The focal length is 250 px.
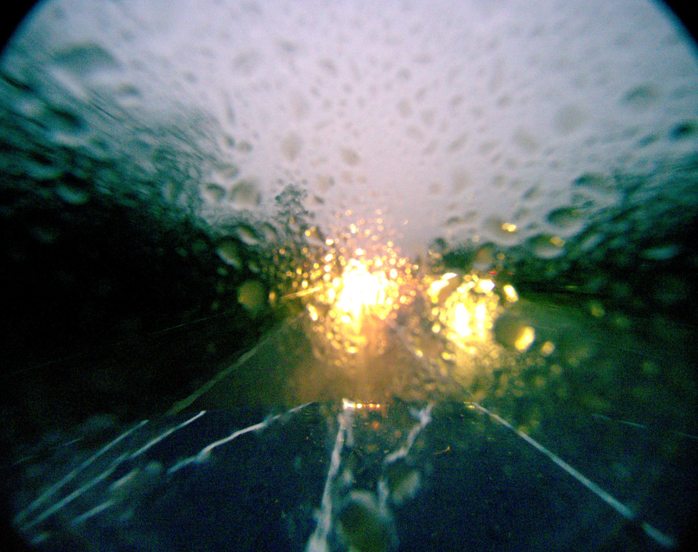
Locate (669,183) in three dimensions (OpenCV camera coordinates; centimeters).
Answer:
(3470, -1029, 2667)

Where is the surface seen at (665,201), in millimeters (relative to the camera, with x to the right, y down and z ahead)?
(33869, -8272, 26332)

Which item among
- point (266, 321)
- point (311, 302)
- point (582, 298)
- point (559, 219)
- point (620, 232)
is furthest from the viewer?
point (559, 219)

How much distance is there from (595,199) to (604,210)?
19.4 ft

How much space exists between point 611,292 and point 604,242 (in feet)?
152

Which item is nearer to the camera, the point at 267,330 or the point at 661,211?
the point at 267,330

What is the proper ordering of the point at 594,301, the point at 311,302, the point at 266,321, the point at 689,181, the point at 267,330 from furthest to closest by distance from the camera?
the point at 689,181, the point at 311,302, the point at 594,301, the point at 266,321, the point at 267,330

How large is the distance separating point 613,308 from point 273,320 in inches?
498

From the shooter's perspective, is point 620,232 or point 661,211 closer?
point 661,211

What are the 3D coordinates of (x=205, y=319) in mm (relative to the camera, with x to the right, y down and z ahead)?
(-10775, 3047, 18234)

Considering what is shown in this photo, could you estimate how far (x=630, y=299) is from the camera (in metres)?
8.83

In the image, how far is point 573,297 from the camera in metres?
10.9

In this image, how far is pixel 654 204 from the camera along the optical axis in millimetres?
26975

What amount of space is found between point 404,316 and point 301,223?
1660 inches

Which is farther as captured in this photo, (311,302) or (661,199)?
(661,199)

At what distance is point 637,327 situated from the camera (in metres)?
6.86

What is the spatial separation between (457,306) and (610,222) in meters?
44.1

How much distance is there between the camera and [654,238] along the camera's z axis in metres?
31.2

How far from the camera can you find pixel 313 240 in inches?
2559

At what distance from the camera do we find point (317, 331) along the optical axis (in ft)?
25.0

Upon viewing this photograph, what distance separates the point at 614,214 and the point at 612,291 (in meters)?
55.1

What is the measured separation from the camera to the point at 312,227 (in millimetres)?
70380

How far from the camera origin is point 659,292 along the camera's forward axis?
8.64 m
